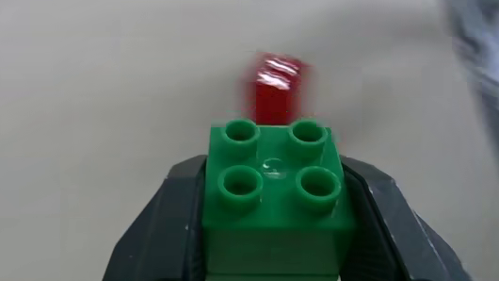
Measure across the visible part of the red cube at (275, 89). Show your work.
Physical span ~ 3.2 cm
Edge pixels: (248, 86), (299, 93)
Span in pixels = sqrt((299 - 248)**2 + (93 - 86)**2) = 51 px
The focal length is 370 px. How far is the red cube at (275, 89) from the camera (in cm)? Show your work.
Distance from the camera = focal length * physical span / span in pixels = 370 * 3.2 / 51 = 23.2 cm
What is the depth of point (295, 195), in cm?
7.5
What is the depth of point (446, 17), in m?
0.361
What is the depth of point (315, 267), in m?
0.080
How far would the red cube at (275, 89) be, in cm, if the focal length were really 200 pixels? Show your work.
Distance from the camera = focal length * physical span / span in pixels = 200 * 3.2 / 51 = 12.5 cm
